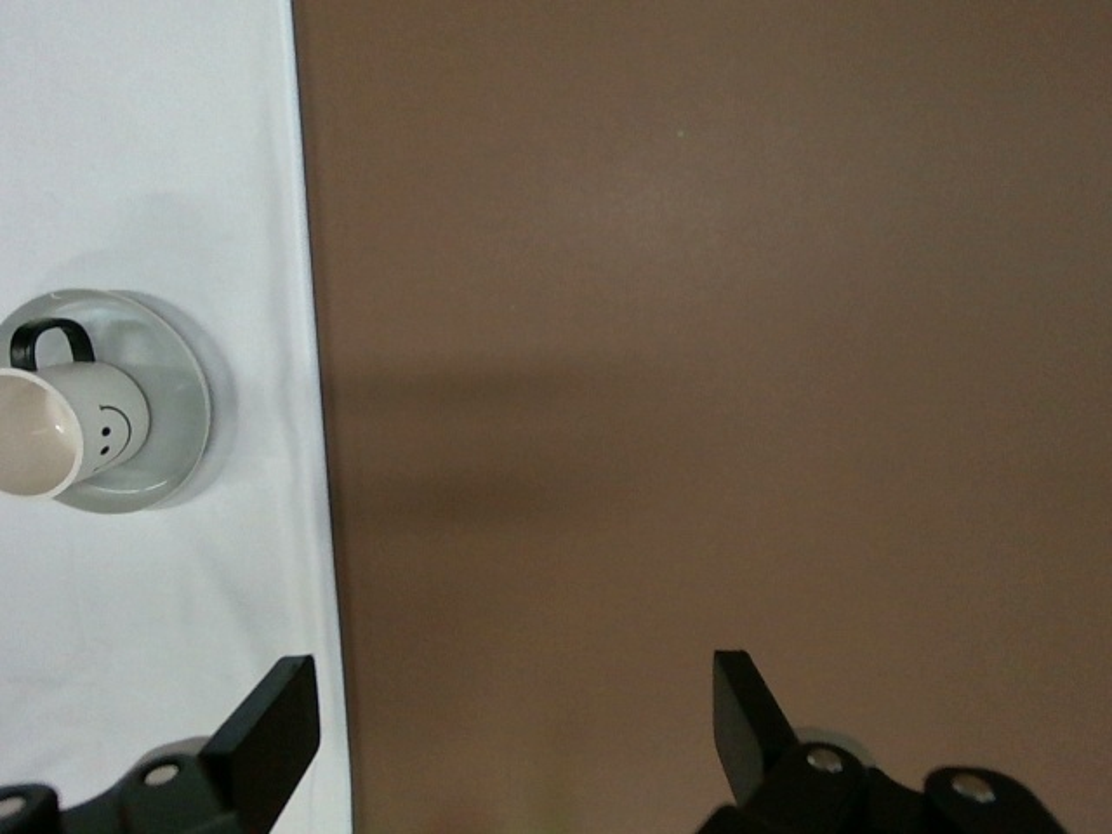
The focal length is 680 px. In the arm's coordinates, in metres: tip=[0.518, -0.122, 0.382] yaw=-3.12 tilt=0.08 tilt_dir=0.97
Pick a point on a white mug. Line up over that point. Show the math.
White mug: pixel (75, 417)
Spot straight below the gripper: (564, 407)
Error right in the image ≈ -0.338 m
Error up in the image ≈ 0.009 m
Image right, in the arm's axes = (cos(yaw), sin(yaw)) = (cos(-3.12), sin(-3.12)) = (-1.000, -0.022)
Image up, in the arm's axes = (-sin(yaw), cos(yaw)) = (0.022, -1.000)
Move = error right · image right + error up · image up = -0.338 · (-1.000, -0.022) + 0.009 · (0.022, -1.000) = (0.338, -0.002) m
Target = tip + move = (0.518, -0.122) + (0.338, -0.002) = (0.856, -0.124) m
Distance to move = √(0.338² + (-0.002)²) = 0.338 m
Lined up to begin with (within 0.02 m)? 0.338 ≥ 0.02, so no
